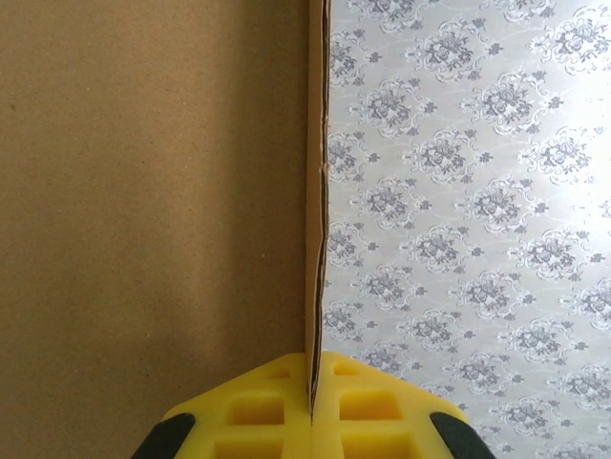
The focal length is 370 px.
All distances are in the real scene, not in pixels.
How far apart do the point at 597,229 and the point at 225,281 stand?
46.8 cm

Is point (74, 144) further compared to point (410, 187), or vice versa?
point (410, 187)

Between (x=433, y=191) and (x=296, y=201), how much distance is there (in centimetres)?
37.6

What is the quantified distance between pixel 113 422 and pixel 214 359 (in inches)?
1.84

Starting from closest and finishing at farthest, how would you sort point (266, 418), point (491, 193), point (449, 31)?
point (266, 418), point (449, 31), point (491, 193)

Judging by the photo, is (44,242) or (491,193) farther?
(491,193)

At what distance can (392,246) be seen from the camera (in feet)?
1.606

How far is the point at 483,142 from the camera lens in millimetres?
430

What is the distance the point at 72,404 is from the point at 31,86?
0.112 meters

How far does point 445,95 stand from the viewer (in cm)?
42.7

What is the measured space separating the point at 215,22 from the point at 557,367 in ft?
1.832

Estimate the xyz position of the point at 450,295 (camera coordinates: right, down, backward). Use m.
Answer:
(0.188, 0.086, -0.487)

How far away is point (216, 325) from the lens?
126 mm

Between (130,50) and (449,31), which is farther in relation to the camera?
(449,31)

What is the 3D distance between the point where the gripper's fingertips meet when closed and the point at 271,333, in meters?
0.030

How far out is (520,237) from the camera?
447 mm

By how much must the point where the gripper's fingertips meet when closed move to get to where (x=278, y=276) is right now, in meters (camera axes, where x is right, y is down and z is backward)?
(-0.010, -0.020, -0.029)

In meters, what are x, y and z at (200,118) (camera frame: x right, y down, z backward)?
(-0.036, -0.037, -0.124)

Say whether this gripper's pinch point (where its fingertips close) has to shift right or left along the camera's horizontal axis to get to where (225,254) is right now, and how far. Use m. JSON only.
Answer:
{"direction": "left", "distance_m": 0.028}

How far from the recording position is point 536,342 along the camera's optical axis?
0.475 metres

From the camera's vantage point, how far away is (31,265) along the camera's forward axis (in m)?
0.128

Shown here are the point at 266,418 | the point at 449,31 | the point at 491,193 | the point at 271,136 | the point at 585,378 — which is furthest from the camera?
the point at 585,378

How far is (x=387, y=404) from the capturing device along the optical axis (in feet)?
0.230

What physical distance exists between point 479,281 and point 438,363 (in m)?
0.134

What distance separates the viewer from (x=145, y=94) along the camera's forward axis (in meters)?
0.124

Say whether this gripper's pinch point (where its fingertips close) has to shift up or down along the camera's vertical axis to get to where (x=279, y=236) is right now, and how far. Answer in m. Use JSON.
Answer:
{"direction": "up", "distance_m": 0.033}

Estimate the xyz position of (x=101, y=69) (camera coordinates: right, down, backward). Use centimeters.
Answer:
(-6.9, -5.4, -12.3)
